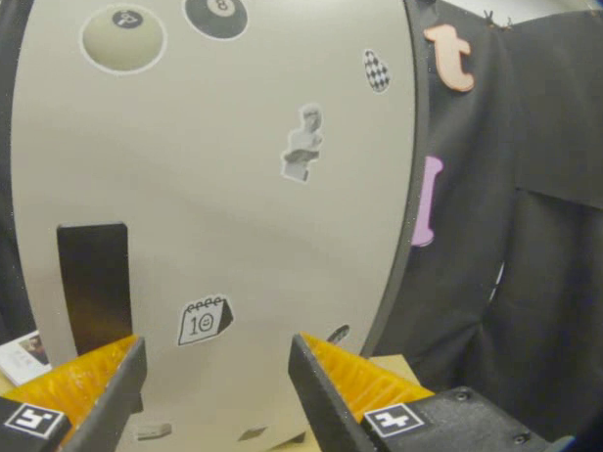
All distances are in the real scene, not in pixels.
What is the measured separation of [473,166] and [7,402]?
1101 millimetres

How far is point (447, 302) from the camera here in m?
1.021

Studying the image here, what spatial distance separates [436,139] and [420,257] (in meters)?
0.416

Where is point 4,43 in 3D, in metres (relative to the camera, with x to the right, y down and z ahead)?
(-0.848, -0.676, 0.462)

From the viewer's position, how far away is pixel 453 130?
2.809 feet

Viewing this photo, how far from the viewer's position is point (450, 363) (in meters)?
1.095

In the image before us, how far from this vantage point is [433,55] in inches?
31.00

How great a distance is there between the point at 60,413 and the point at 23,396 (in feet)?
0.072

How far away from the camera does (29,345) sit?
45.5 cm

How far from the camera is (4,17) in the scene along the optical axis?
0.419 m

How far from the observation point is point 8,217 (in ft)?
2.023

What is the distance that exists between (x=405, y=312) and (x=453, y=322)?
237 mm

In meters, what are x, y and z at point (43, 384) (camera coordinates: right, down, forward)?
(-0.084, 0.069, 0.069)

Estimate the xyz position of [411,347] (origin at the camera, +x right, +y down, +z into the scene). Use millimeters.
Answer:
(458, 522, 1078)

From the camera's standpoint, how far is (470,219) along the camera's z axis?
937mm

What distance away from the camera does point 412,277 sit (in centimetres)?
98.8

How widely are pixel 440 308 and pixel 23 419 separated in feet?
3.878

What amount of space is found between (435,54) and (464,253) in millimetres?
731
